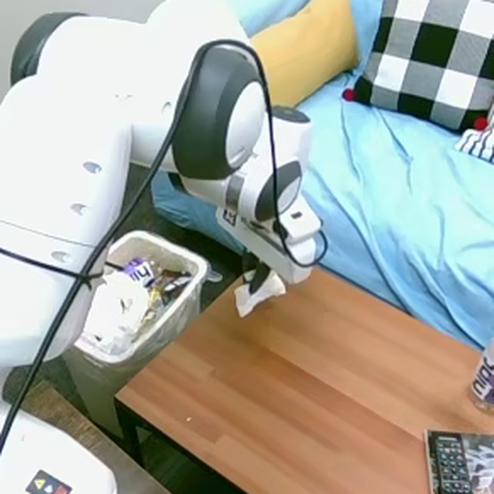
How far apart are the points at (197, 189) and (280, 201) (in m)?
0.118
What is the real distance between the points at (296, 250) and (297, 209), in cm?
6.4
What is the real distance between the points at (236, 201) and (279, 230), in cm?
12.3
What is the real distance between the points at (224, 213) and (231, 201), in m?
0.215
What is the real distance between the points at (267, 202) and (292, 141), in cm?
10.0
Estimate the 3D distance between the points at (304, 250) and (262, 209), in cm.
14.8
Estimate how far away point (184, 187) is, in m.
0.932
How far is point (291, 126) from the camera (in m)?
0.910
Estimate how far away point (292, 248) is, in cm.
99.9
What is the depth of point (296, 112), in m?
0.932
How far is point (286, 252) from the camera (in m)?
1.030
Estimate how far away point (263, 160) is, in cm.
88.5
